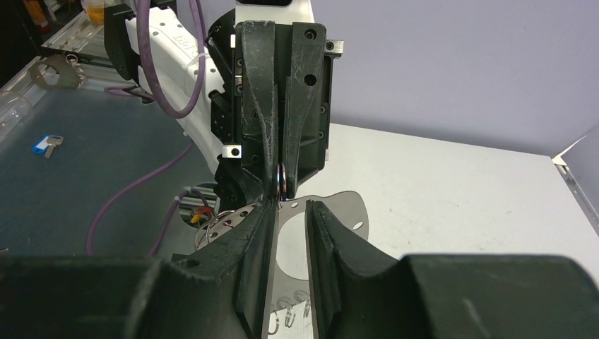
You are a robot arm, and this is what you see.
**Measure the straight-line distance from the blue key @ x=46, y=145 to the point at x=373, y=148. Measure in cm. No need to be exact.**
about 66 centimeters

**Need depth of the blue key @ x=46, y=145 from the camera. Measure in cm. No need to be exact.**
about 57 centimeters

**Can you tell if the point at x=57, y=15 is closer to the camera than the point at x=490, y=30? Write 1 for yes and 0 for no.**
0

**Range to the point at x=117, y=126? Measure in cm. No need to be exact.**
about 63 centimeters

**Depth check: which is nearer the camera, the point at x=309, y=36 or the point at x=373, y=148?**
the point at x=309, y=36

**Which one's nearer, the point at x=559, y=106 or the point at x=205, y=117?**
the point at x=205, y=117

